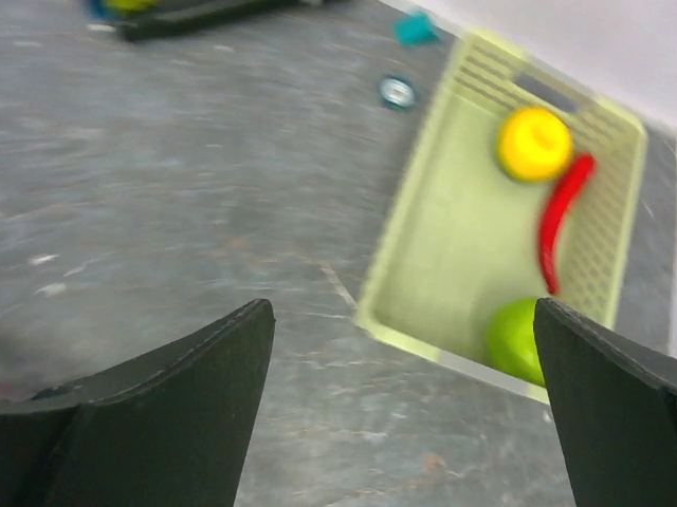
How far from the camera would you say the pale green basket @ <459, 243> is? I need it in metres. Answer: The camera is 0.452 m from the pale green basket @ <459, 243>.
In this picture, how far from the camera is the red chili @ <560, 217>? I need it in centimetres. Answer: I'd say 47.0 cm.
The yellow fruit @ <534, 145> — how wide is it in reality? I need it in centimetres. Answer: Something like 7.3 cm.
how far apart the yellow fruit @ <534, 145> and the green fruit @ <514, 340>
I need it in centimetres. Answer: Around 19.1 cm.
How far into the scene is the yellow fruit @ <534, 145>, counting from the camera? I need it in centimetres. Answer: Its depth is about 44.2 cm.
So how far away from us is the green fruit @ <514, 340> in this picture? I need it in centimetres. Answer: It's roughly 38.0 cm from the lens.
